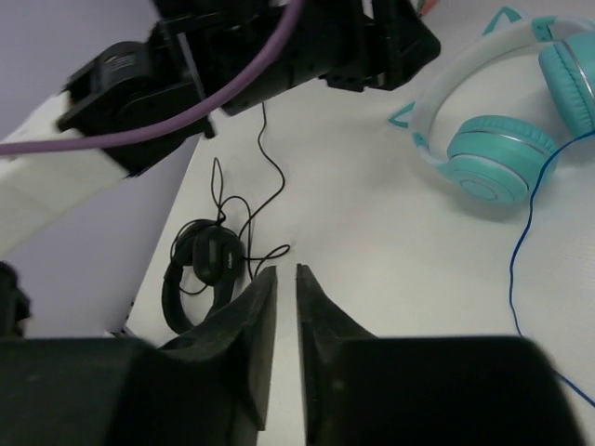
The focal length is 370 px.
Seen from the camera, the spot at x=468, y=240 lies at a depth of 14 in.
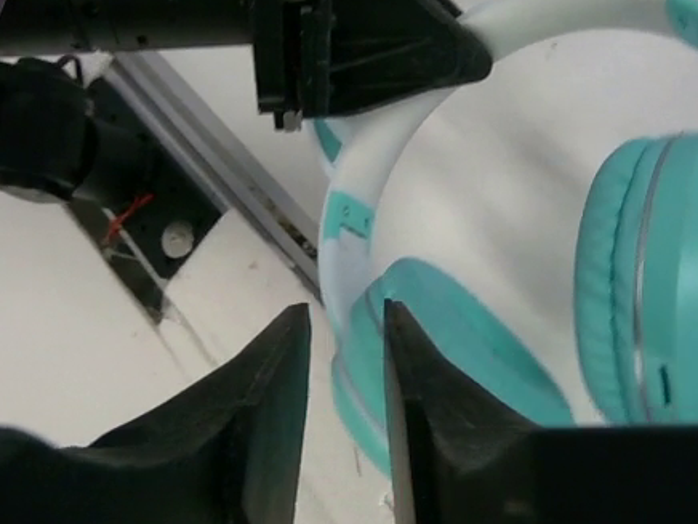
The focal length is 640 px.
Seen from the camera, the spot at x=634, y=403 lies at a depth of 6 in.
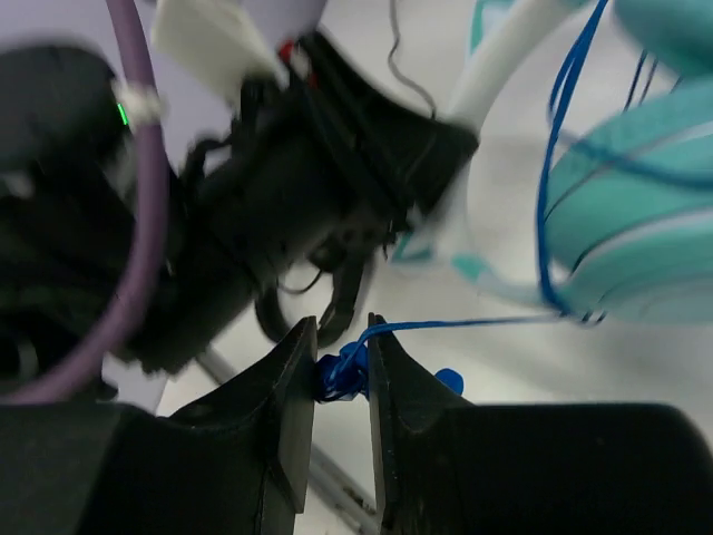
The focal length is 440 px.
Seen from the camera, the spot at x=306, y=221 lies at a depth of 7 in.
